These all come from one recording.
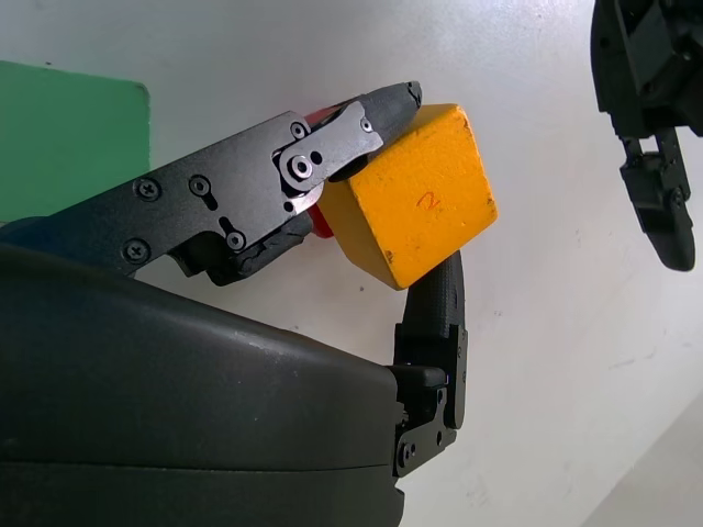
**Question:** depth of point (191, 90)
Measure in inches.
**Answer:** 7.7 inches.

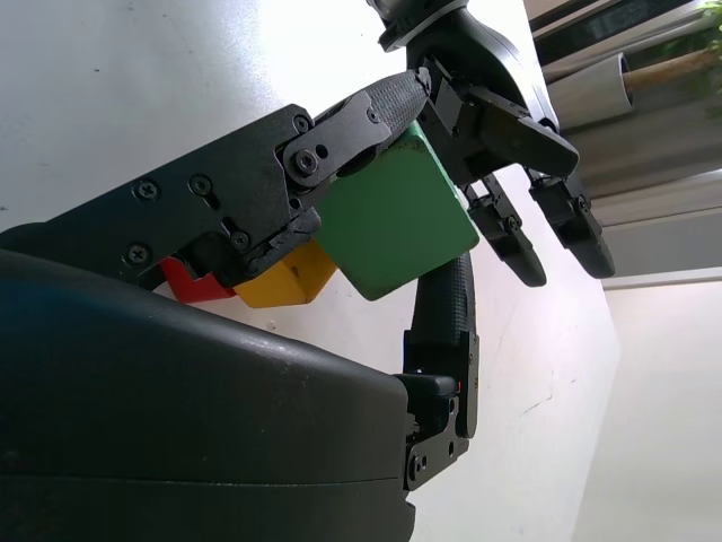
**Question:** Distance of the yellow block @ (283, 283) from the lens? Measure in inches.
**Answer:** 7.1 inches.

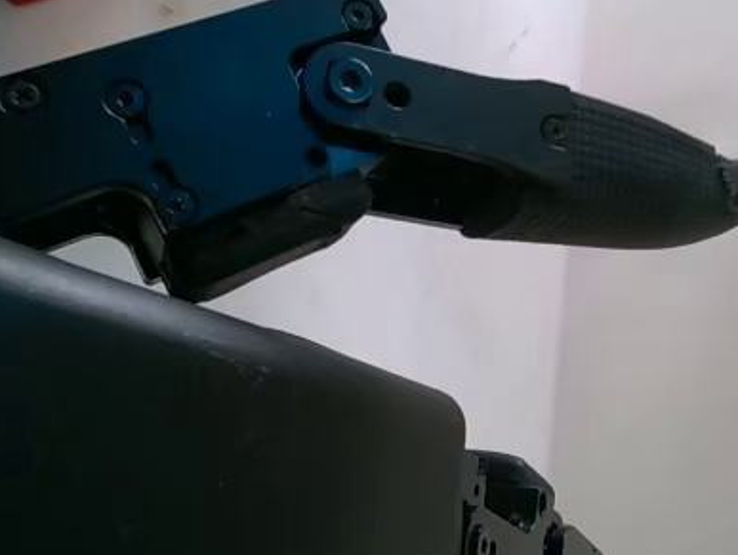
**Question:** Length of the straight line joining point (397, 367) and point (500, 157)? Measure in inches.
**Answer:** 12.0 inches.

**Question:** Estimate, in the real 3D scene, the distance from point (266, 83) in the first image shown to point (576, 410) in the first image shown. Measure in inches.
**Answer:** 17.4 inches.

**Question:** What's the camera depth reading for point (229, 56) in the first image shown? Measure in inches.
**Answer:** 7.8 inches.

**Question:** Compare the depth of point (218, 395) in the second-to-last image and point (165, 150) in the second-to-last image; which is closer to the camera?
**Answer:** Point (218, 395) in the second-to-last image.

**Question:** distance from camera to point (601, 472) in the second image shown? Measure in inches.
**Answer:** 26.1 inches.

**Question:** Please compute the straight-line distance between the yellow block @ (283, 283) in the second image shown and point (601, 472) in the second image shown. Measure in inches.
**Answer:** 26.9 inches.

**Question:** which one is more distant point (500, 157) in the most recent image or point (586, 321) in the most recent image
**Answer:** Point (586, 321) in the most recent image.

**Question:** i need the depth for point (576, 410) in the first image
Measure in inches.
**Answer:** 17.9 inches.

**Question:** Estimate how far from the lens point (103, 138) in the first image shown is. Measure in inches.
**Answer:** 5.5 inches.

